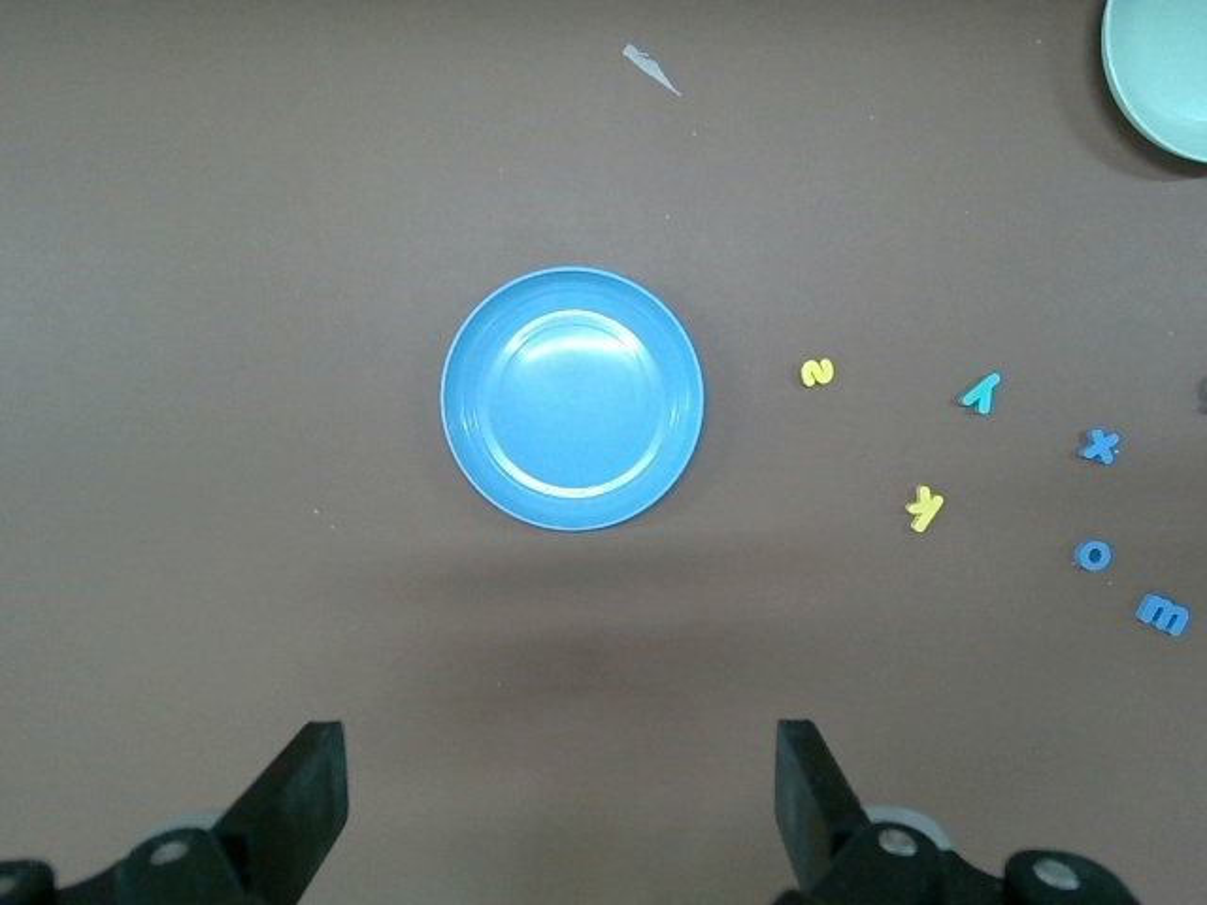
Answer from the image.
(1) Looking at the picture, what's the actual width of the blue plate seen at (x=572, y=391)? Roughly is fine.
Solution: roughly 20cm
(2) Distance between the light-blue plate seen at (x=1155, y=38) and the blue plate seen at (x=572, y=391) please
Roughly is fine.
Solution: roughly 51cm
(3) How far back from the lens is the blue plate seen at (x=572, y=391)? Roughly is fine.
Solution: roughly 57cm
